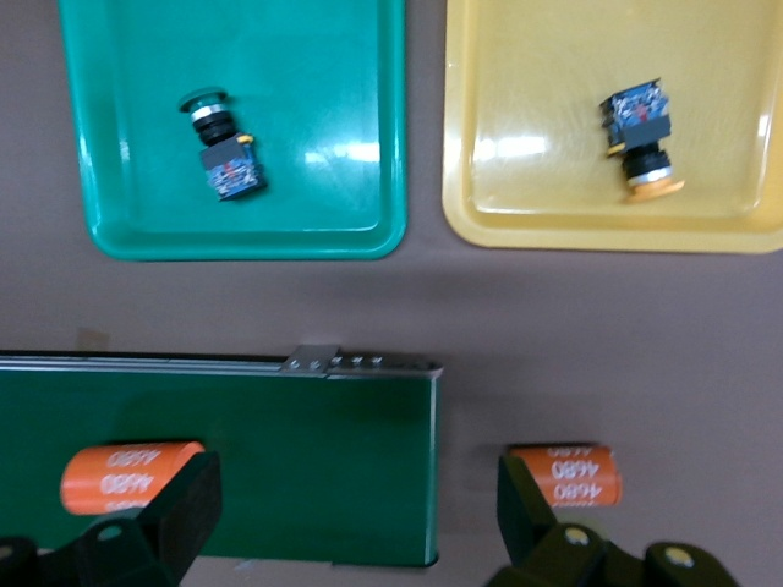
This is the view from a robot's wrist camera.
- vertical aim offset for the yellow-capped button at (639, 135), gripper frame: up: 152 millimeters
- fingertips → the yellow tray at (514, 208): 264 millimeters
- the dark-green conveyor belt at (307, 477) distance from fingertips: 205 millimeters
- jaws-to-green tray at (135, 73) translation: left: 193 millimeters, up: 210 millimeters and forward: 235 millimeters
